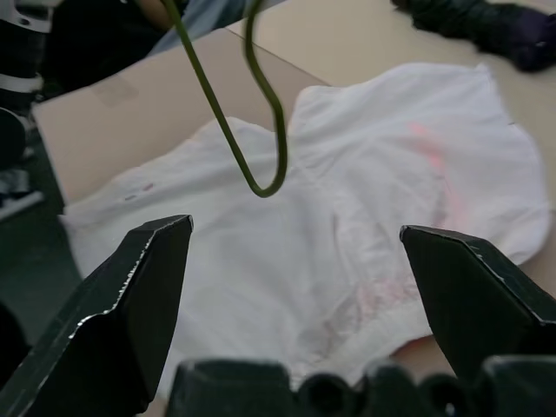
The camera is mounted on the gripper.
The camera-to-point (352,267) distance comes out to 11.6 inches.
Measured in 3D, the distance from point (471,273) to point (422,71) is 17.2 inches.
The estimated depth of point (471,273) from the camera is 2.8 inches.
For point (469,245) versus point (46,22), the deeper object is point (46,22).
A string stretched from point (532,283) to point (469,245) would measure 0.5 inches.
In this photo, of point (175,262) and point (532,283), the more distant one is point (175,262).
